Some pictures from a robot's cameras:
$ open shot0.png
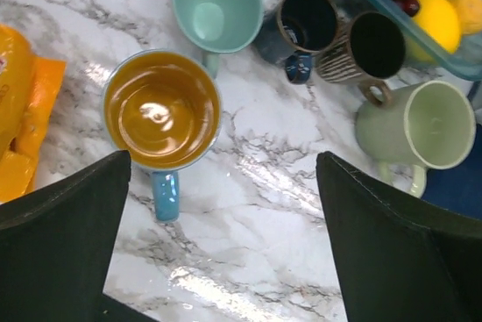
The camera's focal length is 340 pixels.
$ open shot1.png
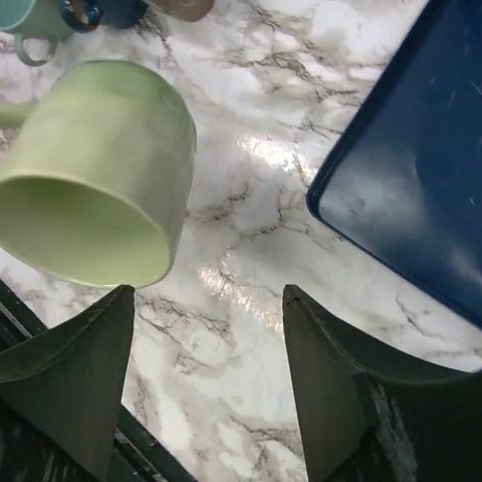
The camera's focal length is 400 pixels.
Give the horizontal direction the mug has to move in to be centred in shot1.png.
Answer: right
